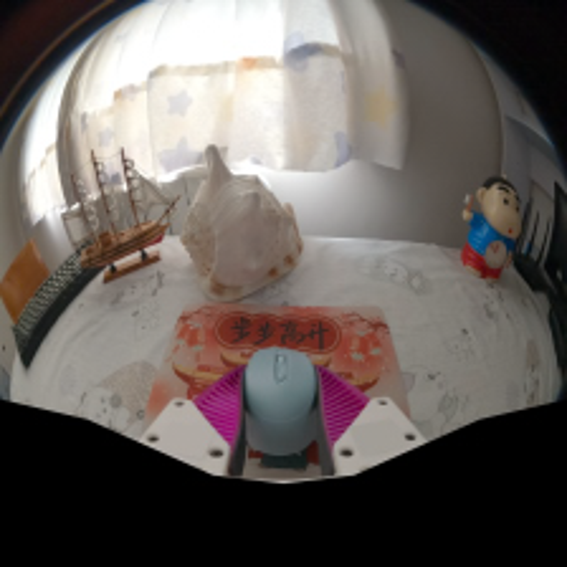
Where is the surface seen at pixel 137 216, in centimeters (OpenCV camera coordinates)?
(-26.2, -11.9, 32.1)

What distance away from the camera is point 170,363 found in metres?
0.209

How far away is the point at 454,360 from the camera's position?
199 millimetres

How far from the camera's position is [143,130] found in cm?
41.2

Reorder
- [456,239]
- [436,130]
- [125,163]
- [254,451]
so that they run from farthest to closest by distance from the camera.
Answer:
[456,239]
[436,130]
[125,163]
[254,451]

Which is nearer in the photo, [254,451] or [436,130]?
[254,451]

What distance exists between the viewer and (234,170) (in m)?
0.516

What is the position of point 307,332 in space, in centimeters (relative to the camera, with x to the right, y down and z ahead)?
(2.7, 5.7, 24.7)

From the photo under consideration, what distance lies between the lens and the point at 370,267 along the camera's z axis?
343 millimetres

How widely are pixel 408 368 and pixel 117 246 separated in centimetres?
45.0

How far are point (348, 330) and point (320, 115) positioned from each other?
39.5 cm

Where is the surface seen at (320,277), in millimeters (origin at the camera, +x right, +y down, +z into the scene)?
(54, -8, 325)

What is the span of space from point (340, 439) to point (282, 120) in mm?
527

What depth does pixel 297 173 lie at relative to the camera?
0.553 m

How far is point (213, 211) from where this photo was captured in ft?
0.836

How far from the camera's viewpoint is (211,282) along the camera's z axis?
282mm

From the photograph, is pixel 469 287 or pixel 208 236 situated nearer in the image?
pixel 208 236

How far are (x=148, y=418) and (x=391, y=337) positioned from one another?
28.4 cm

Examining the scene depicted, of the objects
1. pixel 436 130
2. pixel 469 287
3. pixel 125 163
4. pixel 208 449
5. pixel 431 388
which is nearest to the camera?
pixel 208 449

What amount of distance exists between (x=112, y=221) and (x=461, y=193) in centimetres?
90.3

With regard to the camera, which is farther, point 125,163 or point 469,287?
point 469,287

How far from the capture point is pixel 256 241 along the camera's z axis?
0.861ft

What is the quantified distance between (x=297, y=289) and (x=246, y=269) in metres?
0.078
